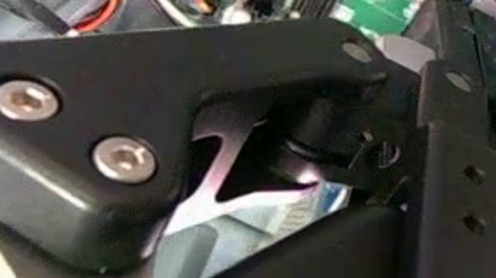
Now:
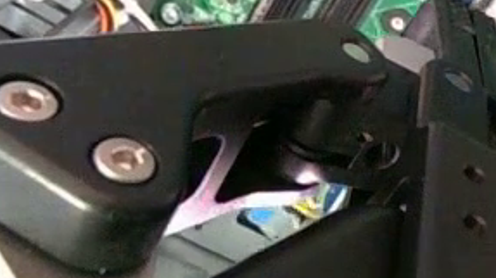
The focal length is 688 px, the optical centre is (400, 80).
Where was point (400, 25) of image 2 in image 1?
out of view
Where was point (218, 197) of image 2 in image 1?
on the gripper
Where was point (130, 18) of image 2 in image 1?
out of view
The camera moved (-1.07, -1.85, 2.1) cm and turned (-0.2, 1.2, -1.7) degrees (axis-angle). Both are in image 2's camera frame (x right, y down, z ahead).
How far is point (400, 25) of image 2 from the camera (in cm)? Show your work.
In image 1: out of view, so can't triangulate
Depth by eye ≈ 25.5 cm
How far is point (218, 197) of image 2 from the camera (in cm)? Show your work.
In image 1: it moves with the camera, so can't triangulate
Depth by eye ≈ 10.4 cm
